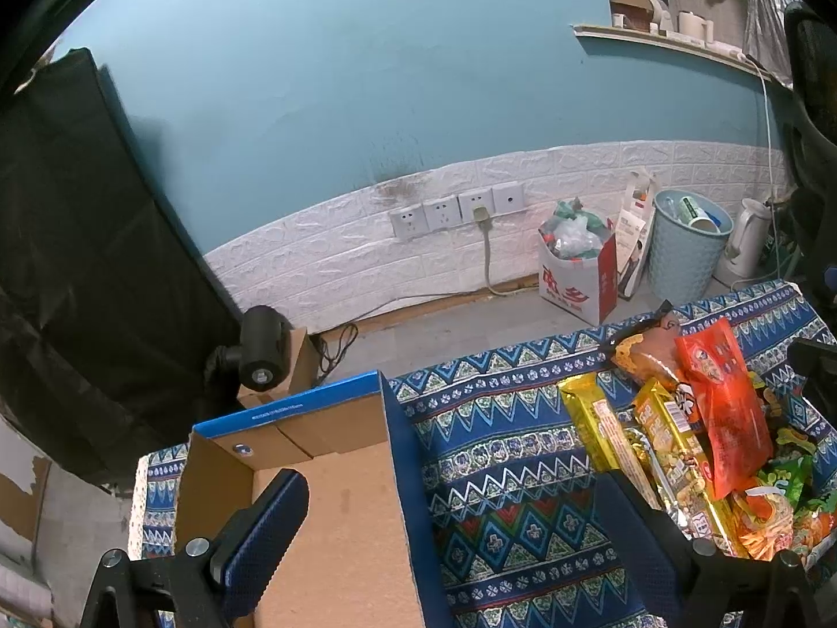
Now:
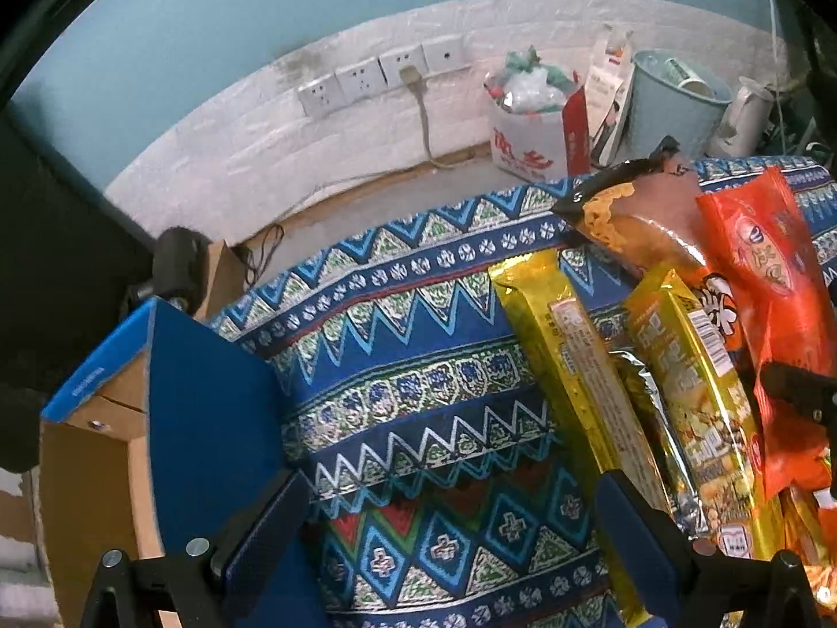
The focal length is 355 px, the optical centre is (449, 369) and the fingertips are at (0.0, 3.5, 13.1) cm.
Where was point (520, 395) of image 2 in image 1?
[574, 452]
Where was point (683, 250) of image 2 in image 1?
[665, 371]
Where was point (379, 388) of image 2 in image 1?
[498, 444]
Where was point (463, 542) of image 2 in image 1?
[544, 529]
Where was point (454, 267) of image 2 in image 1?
[537, 380]
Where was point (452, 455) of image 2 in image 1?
[538, 482]
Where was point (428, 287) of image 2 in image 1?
[522, 391]
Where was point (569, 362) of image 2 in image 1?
[603, 433]
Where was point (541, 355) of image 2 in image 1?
[587, 430]
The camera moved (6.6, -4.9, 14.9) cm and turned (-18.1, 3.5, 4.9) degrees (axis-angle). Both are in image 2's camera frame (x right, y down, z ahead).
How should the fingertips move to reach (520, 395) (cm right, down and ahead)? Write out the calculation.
Match in image 1: (574, 452)
Lens distortion: too large to triangulate
Estimated depth ≈ 19.5 cm
Right of the camera = (x − centre x) × depth ÷ focal length = (520 − 449) × 19.5 ÷ 355 = 3.9 cm
Down from the camera = (y − centre y) × depth ÷ focal length = (395 − 369) × 19.5 ÷ 355 = 1.4 cm
From the fingertips = (right, down, depth) − fingertips = (3.9, 1.4, 19.5) − (0.0, 3.5, 13.1) = (3.9, -2.1, 6.4) cm
Between the fingers? no
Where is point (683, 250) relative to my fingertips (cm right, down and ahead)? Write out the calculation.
Match in image 1: (665, 371)
Lens distortion: too large to triangulate
Estimated depth ≈ 13.7 cm
Right of the camera ≈ 11.2 cm
Down from the camera ≈ -5.7 cm
From the fingertips = (right, down, depth) − fingertips = (11.2, -5.7, 13.7) − (0.0, 3.5, 13.1) = (11.2, -9.2, 0.6) cm
Between the fingers? no
